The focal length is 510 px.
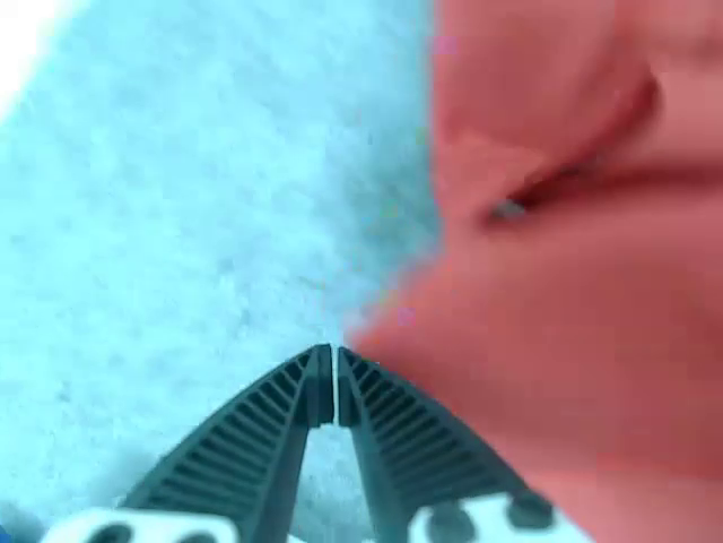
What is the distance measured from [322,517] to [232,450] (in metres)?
0.116

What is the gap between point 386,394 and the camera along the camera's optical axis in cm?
11.0

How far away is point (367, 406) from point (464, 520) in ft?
0.120

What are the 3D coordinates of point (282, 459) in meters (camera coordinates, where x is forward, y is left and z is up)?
(0.096, 0.013, -0.036)

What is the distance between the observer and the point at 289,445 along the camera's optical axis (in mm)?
102

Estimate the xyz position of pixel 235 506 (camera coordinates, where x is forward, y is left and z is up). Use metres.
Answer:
(0.082, 0.018, -0.038)

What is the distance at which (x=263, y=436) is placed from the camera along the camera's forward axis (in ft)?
0.319

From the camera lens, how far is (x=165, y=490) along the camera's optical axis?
0.085m

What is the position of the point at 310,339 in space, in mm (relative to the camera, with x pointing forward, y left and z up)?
(195, 15, -28)

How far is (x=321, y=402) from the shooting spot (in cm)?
12.3

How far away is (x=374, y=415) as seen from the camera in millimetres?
106

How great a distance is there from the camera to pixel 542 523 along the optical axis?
75mm

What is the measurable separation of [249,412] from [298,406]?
11 millimetres

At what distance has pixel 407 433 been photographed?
0.099m

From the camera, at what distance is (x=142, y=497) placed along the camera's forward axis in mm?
84
